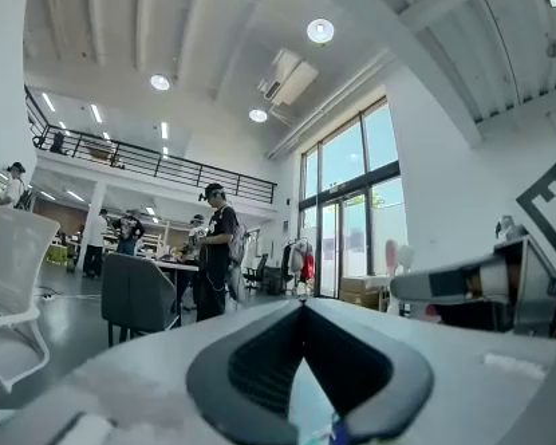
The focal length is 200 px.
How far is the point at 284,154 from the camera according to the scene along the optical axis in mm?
6342

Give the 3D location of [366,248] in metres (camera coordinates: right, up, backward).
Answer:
(1.629, -0.514, -3.546)

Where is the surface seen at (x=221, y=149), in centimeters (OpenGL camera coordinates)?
(-180.1, 226.2, -597.7)

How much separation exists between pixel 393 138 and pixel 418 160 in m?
0.965

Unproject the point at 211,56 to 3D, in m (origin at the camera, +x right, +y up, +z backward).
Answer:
(-1.889, 4.328, -4.202)

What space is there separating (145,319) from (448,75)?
2917 mm

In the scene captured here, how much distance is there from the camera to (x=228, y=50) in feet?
13.143

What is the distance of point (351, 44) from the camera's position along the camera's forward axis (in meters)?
3.196

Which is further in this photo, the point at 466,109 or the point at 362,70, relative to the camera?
the point at 362,70

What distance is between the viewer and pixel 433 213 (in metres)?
2.232

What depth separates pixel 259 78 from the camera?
15.226 ft

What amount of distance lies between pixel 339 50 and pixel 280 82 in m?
1.581

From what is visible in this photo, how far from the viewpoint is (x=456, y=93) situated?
3.781 feet

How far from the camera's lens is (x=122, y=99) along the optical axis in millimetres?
4603

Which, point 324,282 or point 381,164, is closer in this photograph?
point 381,164

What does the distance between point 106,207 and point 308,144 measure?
6692 mm

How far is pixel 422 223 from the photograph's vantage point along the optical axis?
2365 millimetres

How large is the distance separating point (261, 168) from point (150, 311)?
6067mm

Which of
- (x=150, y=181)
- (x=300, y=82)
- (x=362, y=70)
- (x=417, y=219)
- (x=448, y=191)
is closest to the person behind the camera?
(x=448, y=191)

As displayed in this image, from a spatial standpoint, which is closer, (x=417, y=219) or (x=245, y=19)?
(x=417, y=219)

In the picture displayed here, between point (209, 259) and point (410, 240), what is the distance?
2.564m

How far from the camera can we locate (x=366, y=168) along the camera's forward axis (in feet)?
12.008

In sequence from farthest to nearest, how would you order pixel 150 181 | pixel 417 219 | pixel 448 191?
1. pixel 150 181
2. pixel 417 219
3. pixel 448 191
